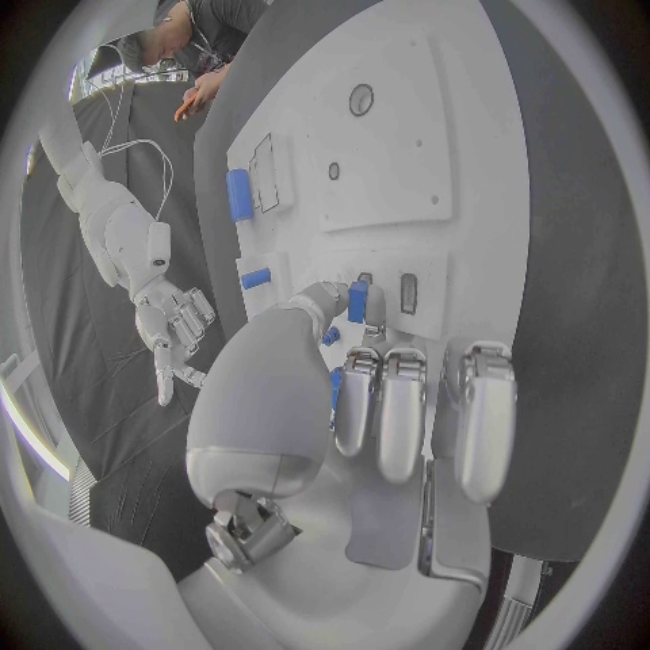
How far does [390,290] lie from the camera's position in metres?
0.136

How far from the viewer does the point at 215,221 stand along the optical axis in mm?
401

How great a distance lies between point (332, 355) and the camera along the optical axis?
226 mm

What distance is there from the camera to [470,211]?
86 mm

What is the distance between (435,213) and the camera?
9.6 cm

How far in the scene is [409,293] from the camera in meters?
0.125

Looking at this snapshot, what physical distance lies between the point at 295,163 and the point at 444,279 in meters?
0.173

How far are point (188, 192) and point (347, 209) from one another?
127.4 cm

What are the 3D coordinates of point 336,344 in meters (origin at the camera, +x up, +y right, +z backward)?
(-0.018, 0.011, -0.216)

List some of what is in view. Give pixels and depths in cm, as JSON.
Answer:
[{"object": "task board", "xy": [406, 150], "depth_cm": 9.3}]

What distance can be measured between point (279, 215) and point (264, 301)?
4.22 inches

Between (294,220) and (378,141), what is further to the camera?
(294,220)

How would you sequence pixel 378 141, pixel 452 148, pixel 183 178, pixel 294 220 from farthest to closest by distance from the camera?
1. pixel 183 178
2. pixel 294 220
3. pixel 378 141
4. pixel 452 148

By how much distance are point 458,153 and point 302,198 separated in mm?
149

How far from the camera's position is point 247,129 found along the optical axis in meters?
0.206

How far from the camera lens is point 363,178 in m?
0.120

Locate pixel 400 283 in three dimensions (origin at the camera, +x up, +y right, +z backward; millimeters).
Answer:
(25, 55, -129)

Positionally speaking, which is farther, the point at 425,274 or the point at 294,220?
the point at 294,220
